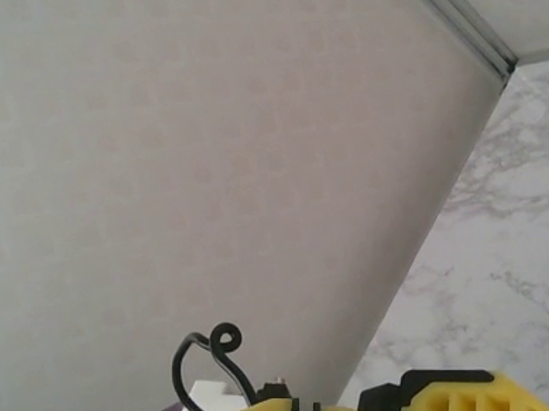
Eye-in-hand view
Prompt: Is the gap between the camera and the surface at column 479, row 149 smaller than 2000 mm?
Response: Yes.

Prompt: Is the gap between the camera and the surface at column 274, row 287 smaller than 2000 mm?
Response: Yes.

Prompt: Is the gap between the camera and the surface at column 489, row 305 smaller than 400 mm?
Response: No.

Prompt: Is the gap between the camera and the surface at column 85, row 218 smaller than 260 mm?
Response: No.

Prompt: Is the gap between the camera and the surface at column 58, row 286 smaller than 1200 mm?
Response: Yes.

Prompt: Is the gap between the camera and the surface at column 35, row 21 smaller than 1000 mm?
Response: Yes.

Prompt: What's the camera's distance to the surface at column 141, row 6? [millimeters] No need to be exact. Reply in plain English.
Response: That's 650 mm.

